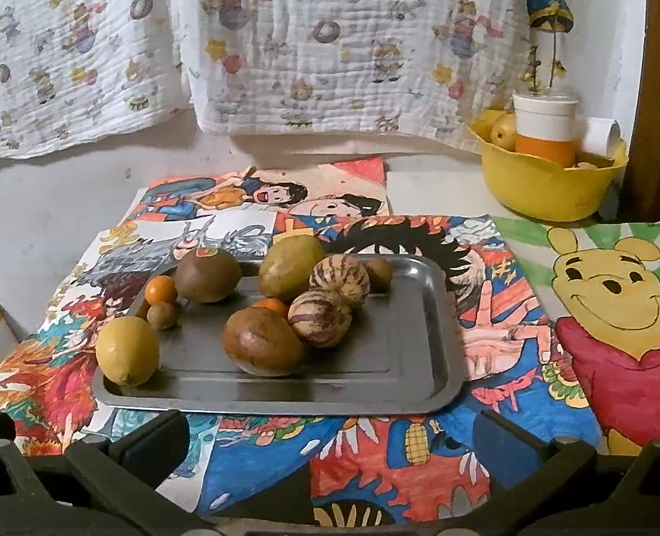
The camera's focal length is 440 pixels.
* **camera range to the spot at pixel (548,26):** 0.503 m
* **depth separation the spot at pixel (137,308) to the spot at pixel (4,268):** 0.420 m
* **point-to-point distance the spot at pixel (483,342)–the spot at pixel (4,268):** 1.020 m
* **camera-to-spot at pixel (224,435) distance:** 0.295 m
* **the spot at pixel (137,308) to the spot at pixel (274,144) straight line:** 0.340 m
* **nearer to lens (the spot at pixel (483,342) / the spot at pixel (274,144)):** The spot at pixel (483,342)
